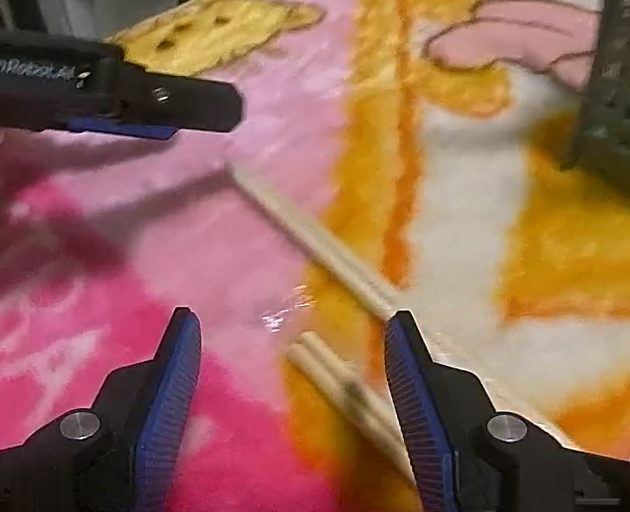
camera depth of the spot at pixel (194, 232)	20.8 cm
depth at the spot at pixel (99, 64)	12.6 cm
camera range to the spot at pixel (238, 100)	19.0 cm
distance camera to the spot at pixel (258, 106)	26.3 cm
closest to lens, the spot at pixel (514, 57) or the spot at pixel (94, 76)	the spot at pixel (94, 76)
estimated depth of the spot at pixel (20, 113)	12.4 cm
